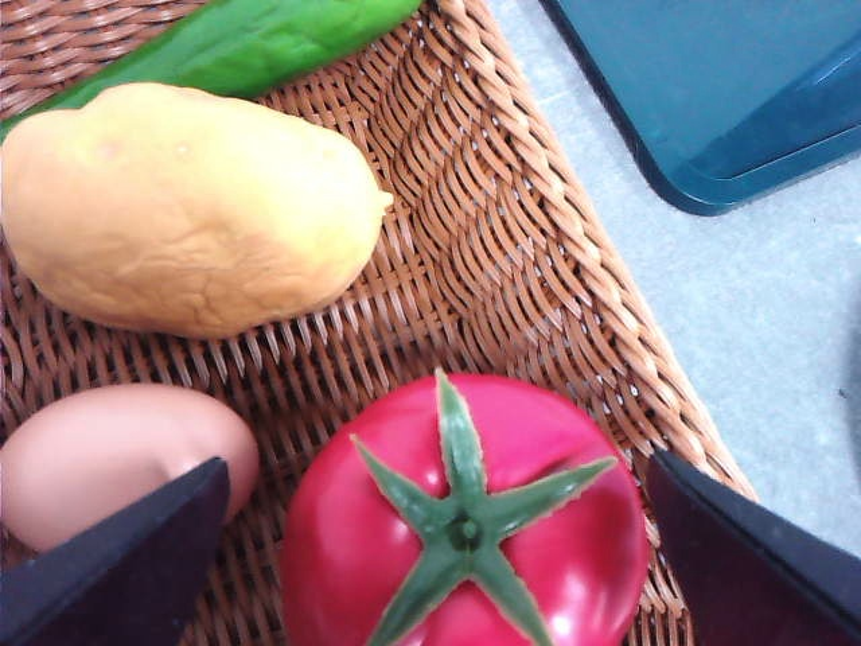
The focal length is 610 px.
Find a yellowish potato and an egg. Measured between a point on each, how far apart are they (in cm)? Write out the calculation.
Yellowish potato: pixel (189, 207), depth ≈ 14.4 cm
Egg: pixel (115, 451), depth ≈ 14.3 cm
Offset across the image ≈ 6.0 cm
Depth offset = 14.4 − 14.3 = 0.1 cm
Straight-line distance = √(offset across the image² + depth offset²) = √(6.0² + 0.1²) = 6.0 cm
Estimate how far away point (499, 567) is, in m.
0.118
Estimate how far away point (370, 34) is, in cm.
17.6
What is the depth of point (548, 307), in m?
0.171
